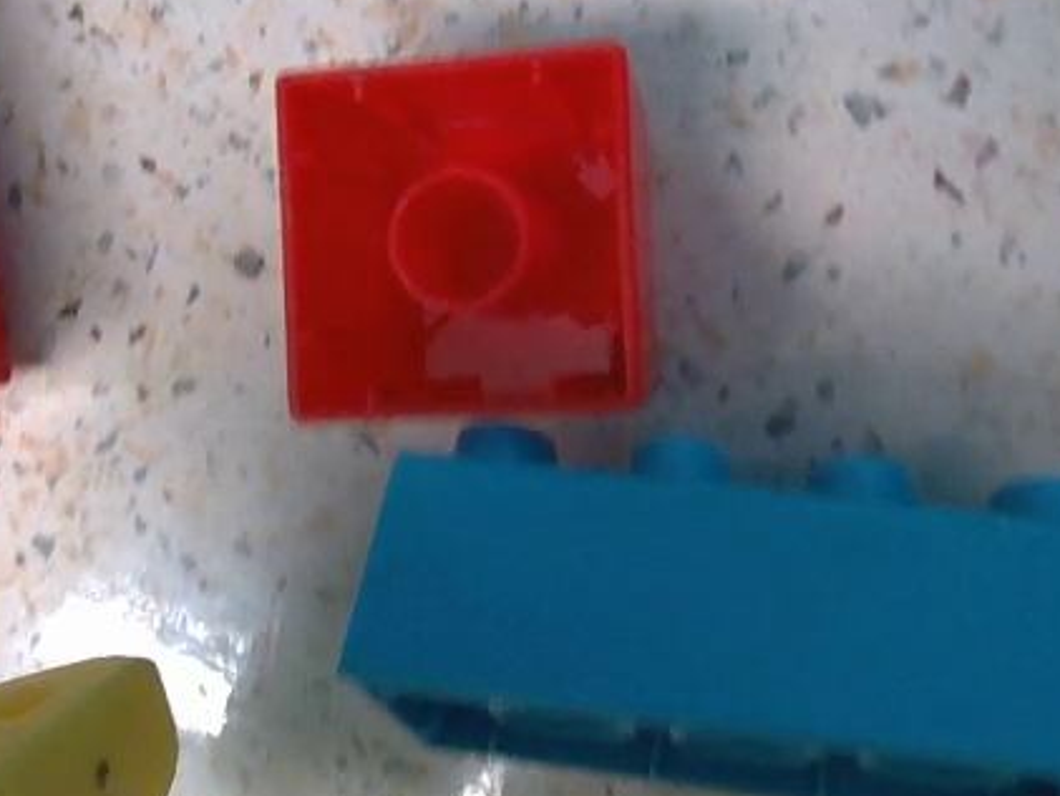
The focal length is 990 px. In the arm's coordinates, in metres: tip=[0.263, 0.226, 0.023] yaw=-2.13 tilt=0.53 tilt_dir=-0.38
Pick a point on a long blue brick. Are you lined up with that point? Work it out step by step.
Long blue brick: at (774, 646)
Spot straight below the gripper: (628, 705)
Offset right in the picture ≈ 0.013 m
Offset up in the picture ≈ 0.011 m
Picture right, in the arm's axes = (cos(yaw), sin(yaw)) = (cos(-2.13), sin(-2.13)) = (-0.531, -0.848)
Picture up, in the arm's axes = (-sin(yaw), cos(yaw)) = (0.848, -0.531)
Move = offset right × picture right + offset up × picture up = 0.013 × (-0.531, -0.848) + 0.011 × (0.848, -0.531) = (0.002, -0.017) m
Goal = tip + move = (0.263, 0.226) + (0.002, -0.017) = (0.265, 0.209) m
Distance to move = √(0.002² + (-0.017)²) = 0.017 m
Lined up (within 0.02 m)? 0.017 < 0.02, so yes
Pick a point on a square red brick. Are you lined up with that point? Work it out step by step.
Square red brick: at (464, 230)
Spot straight below the gripper: (628, 705)
Offset right in the picture ≈ -0.014 m
Offset up in the picture ≈ 0.045 m
Picture right, in the arm's axes = (cos(yaw), sin(yaw)) = (cos(-2.13), sin(-2.13)) = (-0.531, -0.848)
Picture up, in the arm's axes = (-sin(yaw), cos(yaw)) = (0.848, -0.531)
Move = offset right × picture right + offset up × picture up = -0.014 × (-0.531, -0.848) + 0.045 × (0.848, -0.531) = (0.046, -0.012) m
Goal = tip + move = (0.263, 0.226) + (0.046, -0.012) = (0.309, 0.214) m
Distance to move = √(0.046² + (-0.012)²) = 0.048 m
Lined up (within 0.02 m)? 0.048 ≥ 0.02, so no
